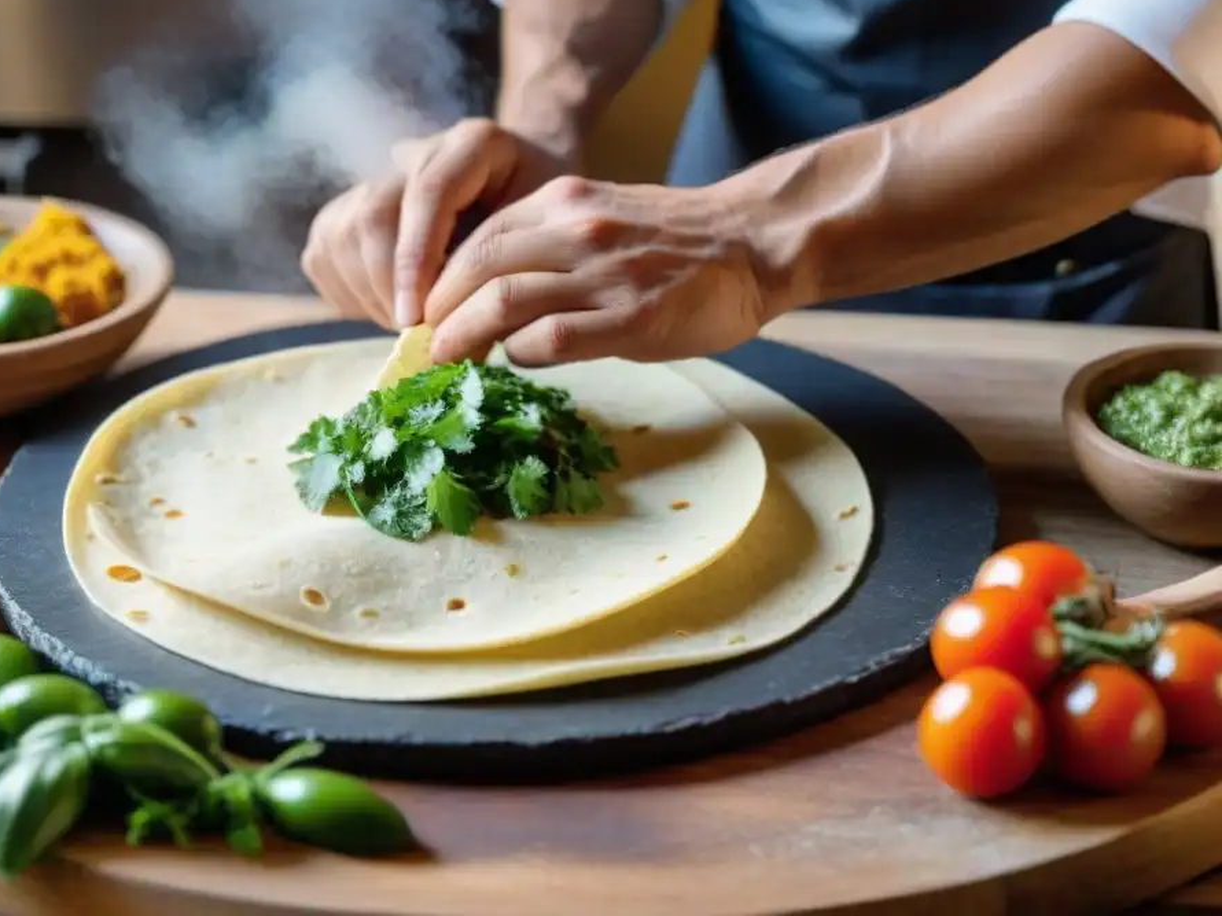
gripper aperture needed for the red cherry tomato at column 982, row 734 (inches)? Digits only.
1.6
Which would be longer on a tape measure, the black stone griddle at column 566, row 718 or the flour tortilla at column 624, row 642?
black stone griddle
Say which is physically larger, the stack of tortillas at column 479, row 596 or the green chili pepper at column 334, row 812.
stack of tortillas
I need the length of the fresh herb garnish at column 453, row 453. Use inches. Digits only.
4.9
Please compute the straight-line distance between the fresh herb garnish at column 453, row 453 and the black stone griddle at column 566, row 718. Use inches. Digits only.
5.8
